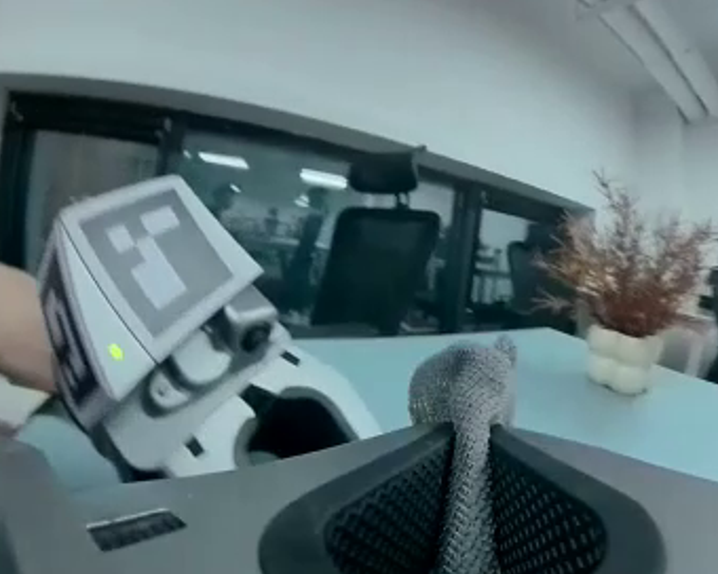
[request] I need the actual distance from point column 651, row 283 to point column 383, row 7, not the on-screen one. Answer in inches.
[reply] 78.8
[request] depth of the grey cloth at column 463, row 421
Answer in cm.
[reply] 9.7
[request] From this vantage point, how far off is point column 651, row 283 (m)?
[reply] 0.277
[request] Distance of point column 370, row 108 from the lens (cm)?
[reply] 161.7
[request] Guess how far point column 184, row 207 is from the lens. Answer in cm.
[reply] 15.5
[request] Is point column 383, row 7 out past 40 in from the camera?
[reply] yes
